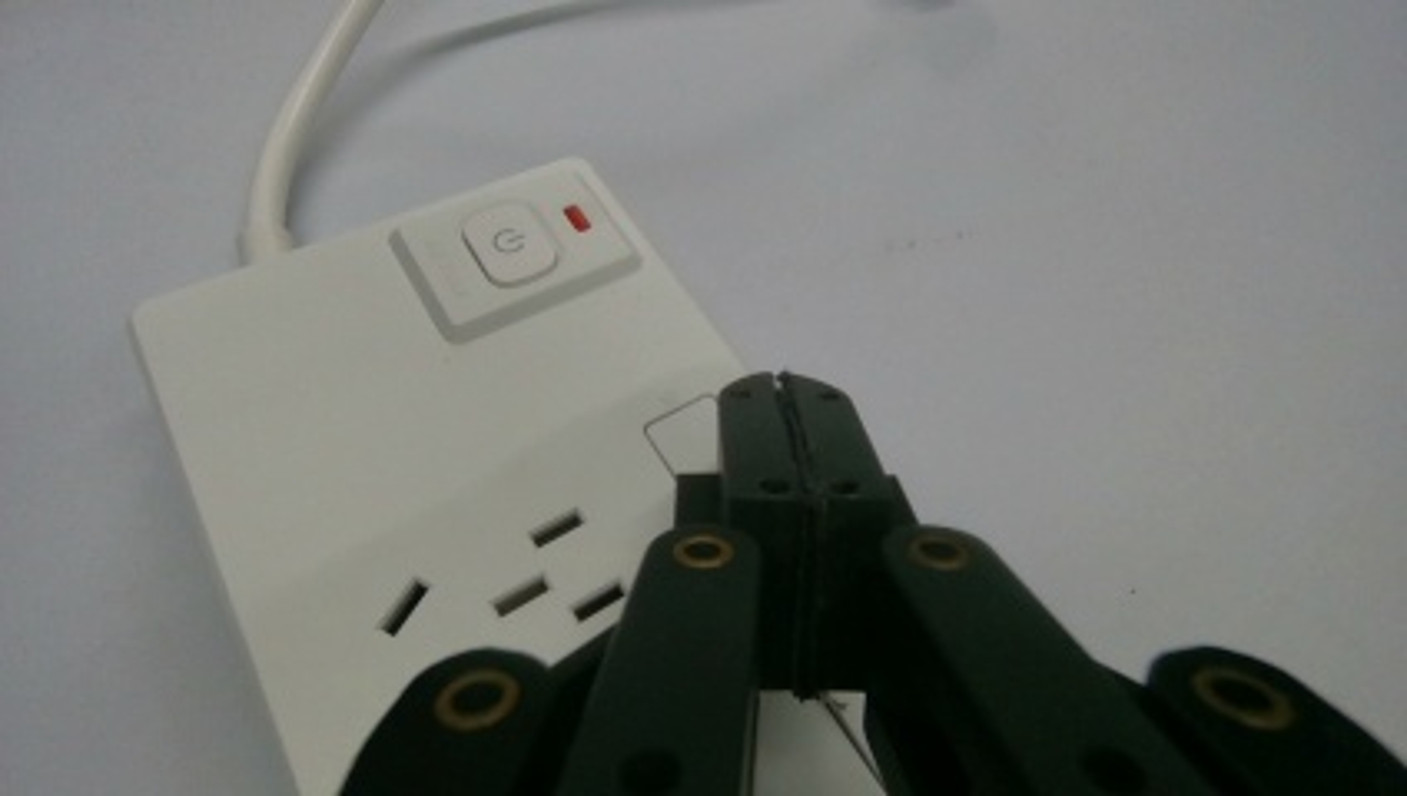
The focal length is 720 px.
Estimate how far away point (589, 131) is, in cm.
18.8
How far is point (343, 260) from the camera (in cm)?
12.7
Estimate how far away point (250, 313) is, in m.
0.120
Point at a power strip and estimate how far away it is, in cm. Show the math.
Location: (436, 383)
Edges: (213, 556), (737, 366)
Apparent span = sqrt((737 - 213)^2 + (556 - 366)^2) = 557 px
True span: about 8.4 cm
Depth = focal length * true span / apparent span = 720 * 8.4 / 557 = 10.9 cm
